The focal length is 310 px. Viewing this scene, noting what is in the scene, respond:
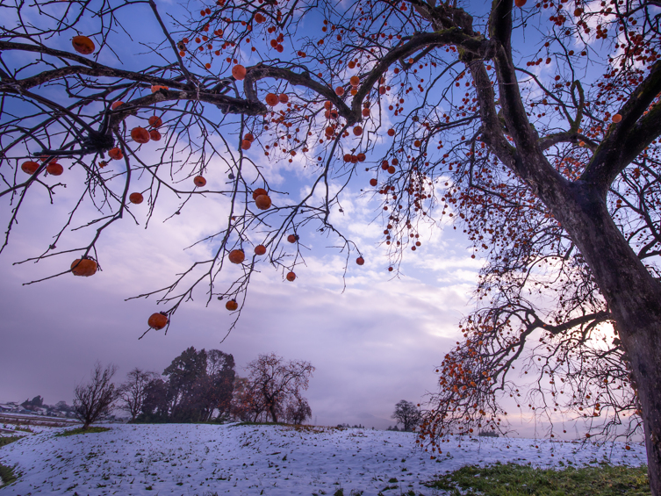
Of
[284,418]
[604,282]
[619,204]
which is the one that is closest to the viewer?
[604,282]

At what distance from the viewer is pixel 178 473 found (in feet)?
30.6

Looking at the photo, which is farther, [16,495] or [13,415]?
[13,415]

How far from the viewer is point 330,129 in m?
3.02

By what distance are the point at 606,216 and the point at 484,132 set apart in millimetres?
1830

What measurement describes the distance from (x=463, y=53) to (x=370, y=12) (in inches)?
49.6

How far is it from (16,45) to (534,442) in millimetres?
16150

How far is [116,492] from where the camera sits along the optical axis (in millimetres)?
7538

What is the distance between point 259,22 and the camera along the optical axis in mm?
3275

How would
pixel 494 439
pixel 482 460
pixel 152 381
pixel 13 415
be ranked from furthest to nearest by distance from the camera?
1. pixel 13 415
2. pixel 152 381
3. pixel 494 439
4. pixel 482 460

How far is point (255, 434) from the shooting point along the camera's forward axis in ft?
51.0

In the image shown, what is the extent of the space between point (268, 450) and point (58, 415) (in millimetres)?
84317

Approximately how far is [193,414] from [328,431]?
23.2 metres

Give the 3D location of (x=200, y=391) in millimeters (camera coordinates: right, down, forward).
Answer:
(-12577, 14259, 33963)

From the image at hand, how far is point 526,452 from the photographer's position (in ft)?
30.2

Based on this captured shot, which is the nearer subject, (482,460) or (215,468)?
(482,460)

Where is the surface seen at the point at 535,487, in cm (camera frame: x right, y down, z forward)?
(384, 437, 543)

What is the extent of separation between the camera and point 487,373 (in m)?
4.68

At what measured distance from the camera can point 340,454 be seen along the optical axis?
9.93 metres

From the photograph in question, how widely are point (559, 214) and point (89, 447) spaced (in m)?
20.2

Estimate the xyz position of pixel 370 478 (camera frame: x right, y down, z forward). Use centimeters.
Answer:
(98, 502, 699)

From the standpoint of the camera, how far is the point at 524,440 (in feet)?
42.1

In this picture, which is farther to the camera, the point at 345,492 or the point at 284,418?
the point at 284,418
